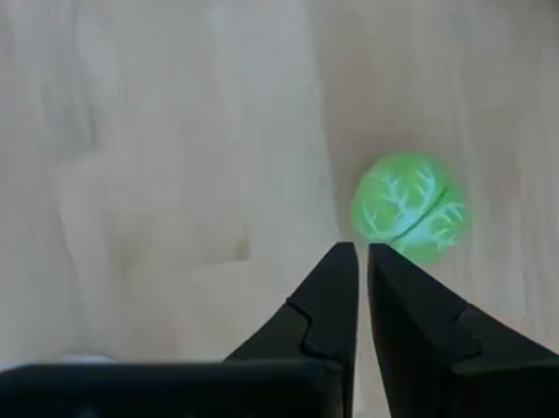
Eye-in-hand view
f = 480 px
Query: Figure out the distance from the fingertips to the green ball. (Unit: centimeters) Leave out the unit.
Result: 9.4
